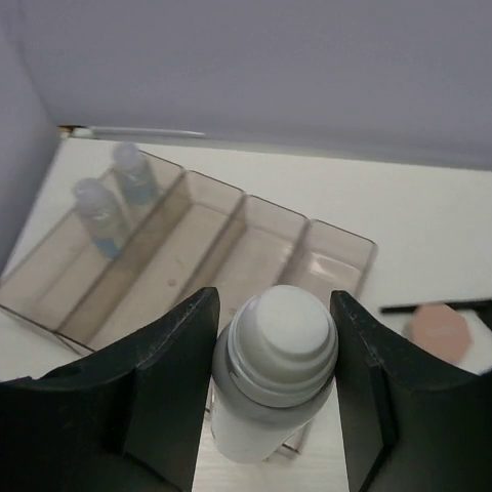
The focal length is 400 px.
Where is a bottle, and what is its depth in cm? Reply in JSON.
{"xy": [275, 358], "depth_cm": 10.5}
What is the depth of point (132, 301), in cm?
44.1
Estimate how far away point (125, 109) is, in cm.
57.4
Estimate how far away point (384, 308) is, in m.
0.454
